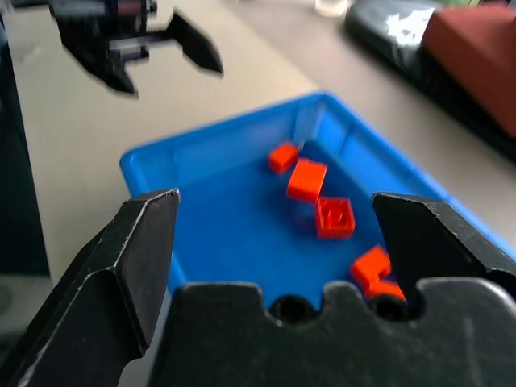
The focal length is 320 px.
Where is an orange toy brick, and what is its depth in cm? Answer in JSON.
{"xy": [305, 185], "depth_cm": 29.2}
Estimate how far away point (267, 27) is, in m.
0.590
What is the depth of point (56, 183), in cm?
32.8
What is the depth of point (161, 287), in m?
0.082
